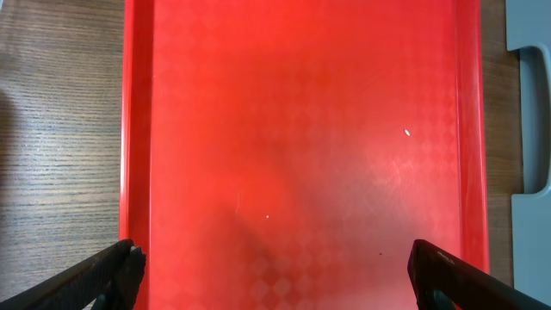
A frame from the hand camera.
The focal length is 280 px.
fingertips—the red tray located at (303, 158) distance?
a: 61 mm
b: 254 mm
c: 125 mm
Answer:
c: 125 mm
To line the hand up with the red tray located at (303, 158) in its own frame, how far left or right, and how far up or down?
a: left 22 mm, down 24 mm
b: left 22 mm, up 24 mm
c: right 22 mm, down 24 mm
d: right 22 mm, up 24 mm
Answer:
c: right 22 mm, down 24 mm
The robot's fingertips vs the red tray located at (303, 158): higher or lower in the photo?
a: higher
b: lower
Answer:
b: lower
